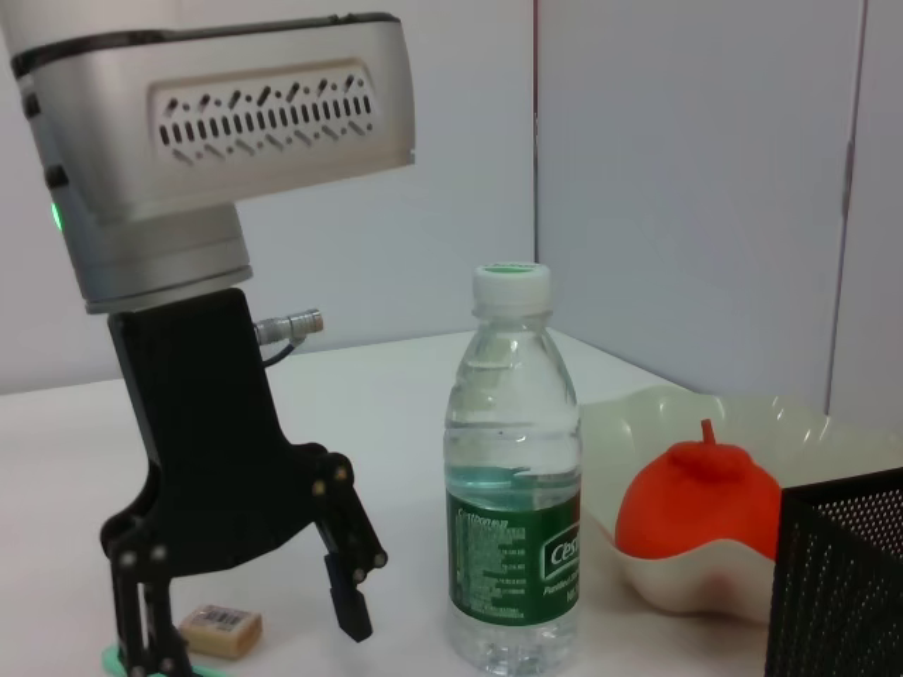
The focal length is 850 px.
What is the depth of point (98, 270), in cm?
25.8
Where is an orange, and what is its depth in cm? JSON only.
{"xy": [703, 501], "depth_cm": 41.3}
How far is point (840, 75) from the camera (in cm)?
54.9
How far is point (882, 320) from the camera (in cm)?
54.4
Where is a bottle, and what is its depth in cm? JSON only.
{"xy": [511, 478], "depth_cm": 35.0}
